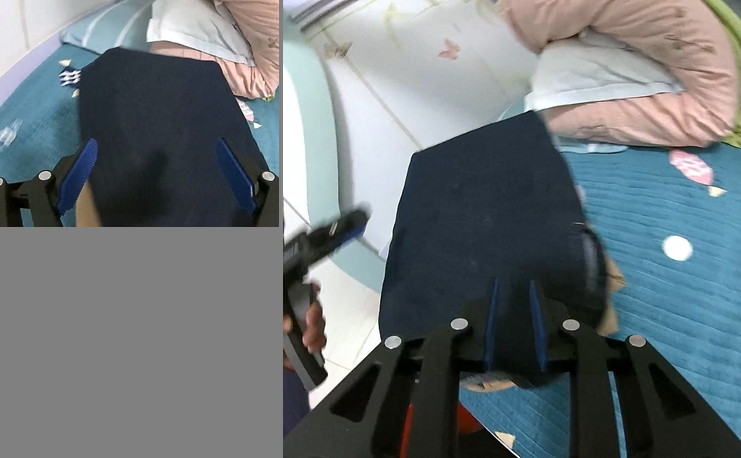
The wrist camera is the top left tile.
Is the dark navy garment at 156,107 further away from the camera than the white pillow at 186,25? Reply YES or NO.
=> NO
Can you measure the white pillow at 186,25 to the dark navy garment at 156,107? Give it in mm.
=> approximately 333 mm
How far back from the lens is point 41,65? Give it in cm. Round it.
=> approximately 46 cm
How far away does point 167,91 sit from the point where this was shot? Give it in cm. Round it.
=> approximately 23 cm
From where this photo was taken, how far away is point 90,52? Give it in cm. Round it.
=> approximately 53 cm
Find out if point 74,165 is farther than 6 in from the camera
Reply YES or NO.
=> NO
